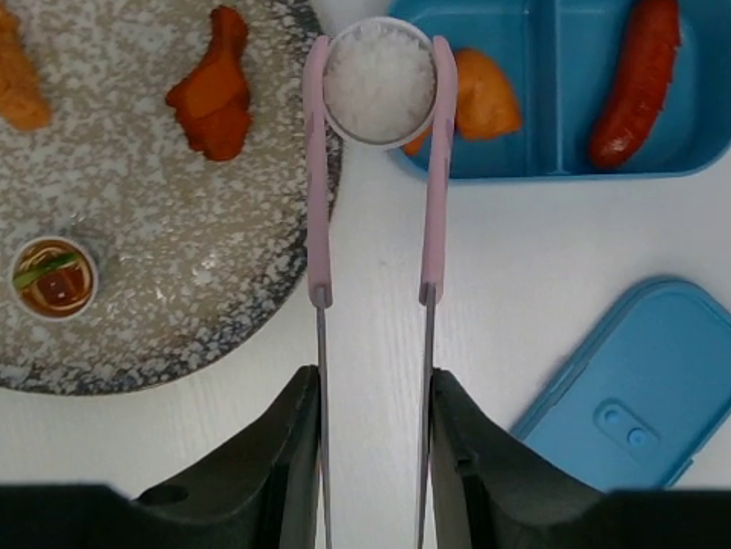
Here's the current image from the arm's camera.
(1) How far does the camera sit from the spot at pixel (344, 158) in inches? A rough figure will do. Leave out the unit.
Solution: 13
(2) Estimate the camera's range to the spot at pixel (441, 63). Give it in inches. A rough figure will do. Leave out the unit.
Solution: 5
(3) what is distance of the spot at pixel (28, 217) to the camera
Give it in inches. A rough figure will do. Leave out the unit.
Solution: 12
(4) Tell me the distance between the spot at pixel (522, 179) and the spot at pixel (594, 242). Give it in inches. A rough figure will do. Leave out the unit.
Solution: 3
(5) please estimate depth for the spot at pixel (594, 242)
Give it in inches. A rough figure will do. Leave out the unit.
Solution: 14
(6) Could you estimate how far the spot at pixel (522, 179) is from the camera in inches? A rough figure will do. Leave out the unit.
Solution: 12
(7) Depth to the spot at pixel (191, 389), please. Give it in inches. A rough figure will do. Leave out the unit.
Solution: 13
(8) Can you tell how far the spot at pixel (164, 104) is from the camera in inches? A rough figure will do. Leave out the unit.
Solution: 12
